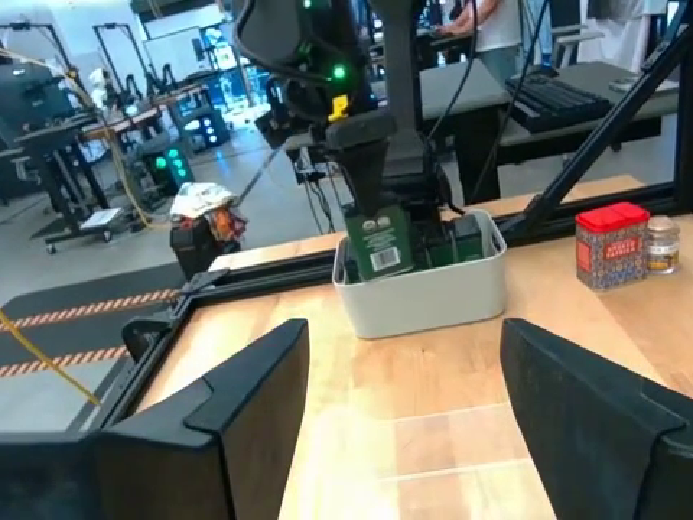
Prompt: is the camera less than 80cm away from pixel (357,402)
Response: yep

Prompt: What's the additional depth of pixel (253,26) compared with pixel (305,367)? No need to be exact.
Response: Looks like 26cm.

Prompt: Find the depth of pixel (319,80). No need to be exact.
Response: Estimated at 40cm.

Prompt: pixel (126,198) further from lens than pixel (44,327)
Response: yep

